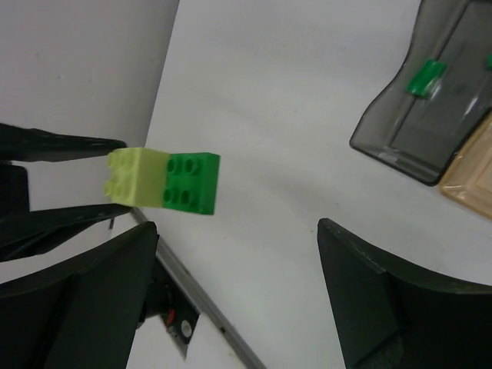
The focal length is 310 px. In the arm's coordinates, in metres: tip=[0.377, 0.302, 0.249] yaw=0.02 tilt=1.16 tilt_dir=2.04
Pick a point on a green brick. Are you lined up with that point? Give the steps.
Green brick: pixel (190, 191)
Spot straight below the gripper: (397, 219)
Offset right in the image ≈ -0.018 m
Offset up in the image ≈ 0.017 m
Image right, in the arm's axes = (cos(yaw), sin(yaw)) = (cos(0.02), sin(0.02)) = (1.000, 0.020)
Image up, in the arm's axes = (-sin(yaw), cos(yaw)) = (-0.020, 1.000)
Move = offset right · image right + offset up · image up = -0.018 · (1.000, 0.020) + 0.017 · (-0.020, 1.000) = (-0.018, 0.017) m
New position = tip + move = (0.377, 0.302) + (-0.018, 0.017) = (0.359, 0.319) m
Distance to move = √((-0.018)² + 0.017²) = 0.025 m
Lined up (within 0.02 m)? 0.025 ≥ 0.02, so no
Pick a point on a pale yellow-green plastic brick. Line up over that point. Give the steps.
Pale yellow-green plastic brick: pixel (137, 182)
Spot straight below the gripper: (397, 219)
Offset right in the image ≈ -0.043 m
Offset up in the image ≈ 0.024 m
Image right, in the arm's axes = (cos(yaw), sin(yaw)) = (cos(0.02), sin(0.02)) = (1.000, 0.020)
Image up, in the arm's axes = (-sin(yaw), cos(yaw)) = (-0.020, 1.000)
Move = offset right · image right + offset up · image up = -0.043 · (1.000, 0.020) + 0.024 · (-0.020, 1.000) = (-0.043, 0.023) m
New position = tip + move = (0.377, 0.302) + (-0.043, 0.023) = (0.334, 0.325) m
Distance to move = √((-0.043)² + 0.023²) = 0.049 m
Lined up before the move (within 0.02 m)? 0.049 ≥ 0.02, so no
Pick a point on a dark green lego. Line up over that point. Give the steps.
Dark green lego: pixel (420, 86)
Spot straight below the gripper: (397, 219)
Offset right in the image ≈ 0.036 m
Offset up in the image ≈ 0.120 m
Image right, in the arm's axes = (cos(yaw), sin(yaw)) = (cos(0.02), sin(0.02)) = (1.000, 0.020)
Image up, in the arm's axes = (-sin(yaw), cos(yaw)) = (-0.020, 1.000)
Move = offset right · image right + offset up · image up = 0.036 · (1.000, 0.020) + 0.120 · (-0.020, 1.000) = (0.034, 0.121) m
New position = tip + move = (0.377, 0.302) + (0.034, 0.121) = (0.411, 0.423) m
Distance to move = √(0.034² + 0.121²) = 0.126 m
Lined up before the move (within 0.02 m)? 0.126 ≥ 0.02, so no
